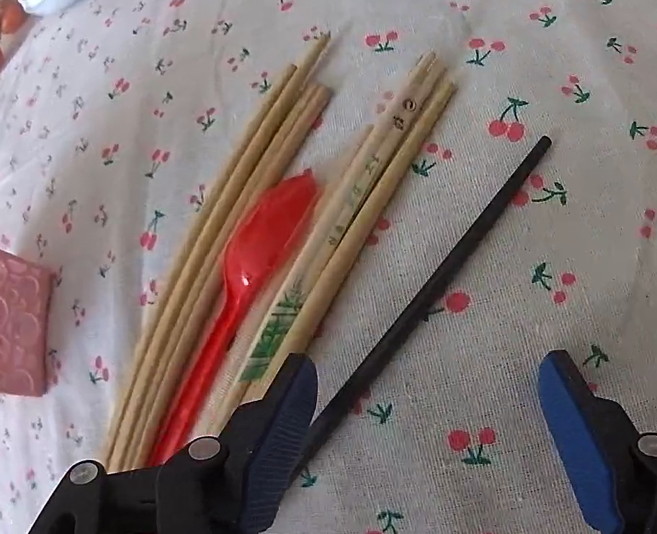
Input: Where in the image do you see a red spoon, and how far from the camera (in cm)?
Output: 255,267, 14.9 cm
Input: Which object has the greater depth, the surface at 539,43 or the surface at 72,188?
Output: surface at 72,188
